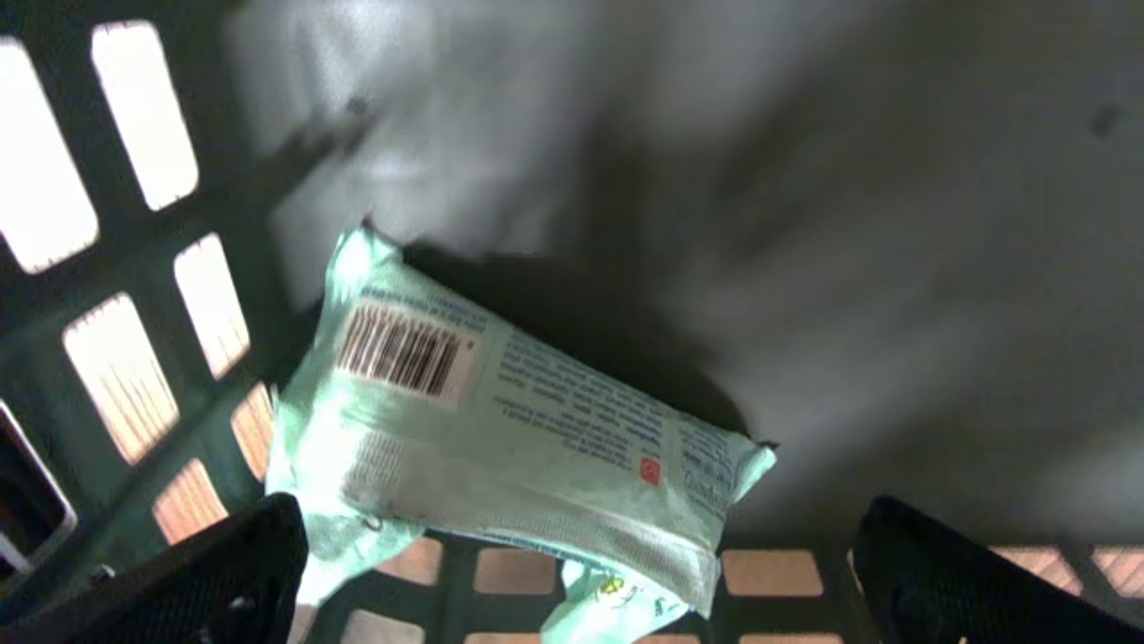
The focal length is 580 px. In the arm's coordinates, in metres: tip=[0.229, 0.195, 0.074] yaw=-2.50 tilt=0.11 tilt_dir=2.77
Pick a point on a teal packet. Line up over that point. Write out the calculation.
Teal packet: at (454, 432)
Spot straight below the gripper: (564, 398)
Gap right in the image ≈ -0.022 m
Gap up in the image ≈ 0.000 m
Image right, in the arm's axes = (cos(yaw), sin(yaw)) = (cos(-2.50), sin(-2.50)) = (-0.801, -0.598)
Image up, in the arm's axes = (-sin(yaw), cos(yaw)) = (0.598, -0.801)
Move = gap right * image right + gap up * image up = -0.022 * (-0.801, -0.598) + 0.000 * (0.598, -0.801) = (0.018, 0.013) m
Goal = tip + move = (0.229, 0.195) + (0.018, 0.013) = (0.247, 0.208) m
Distance to move = sqrt(0.018^2 + 0.013^2) = 0.022 m
Lined up already (within 0.02 m)? 0.022 >= 0.02, so no
